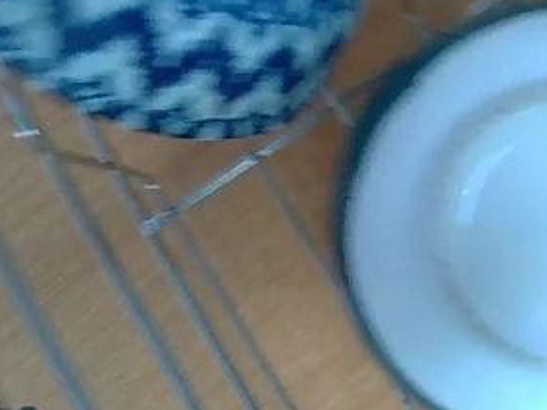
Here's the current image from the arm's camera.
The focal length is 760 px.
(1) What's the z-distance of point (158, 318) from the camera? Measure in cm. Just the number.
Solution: 26.4
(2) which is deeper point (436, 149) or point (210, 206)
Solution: point (210, 206)
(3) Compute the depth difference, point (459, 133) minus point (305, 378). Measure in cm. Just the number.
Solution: -9.9
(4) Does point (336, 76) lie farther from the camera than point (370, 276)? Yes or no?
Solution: yes
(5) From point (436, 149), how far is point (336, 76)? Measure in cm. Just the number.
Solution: 10.1
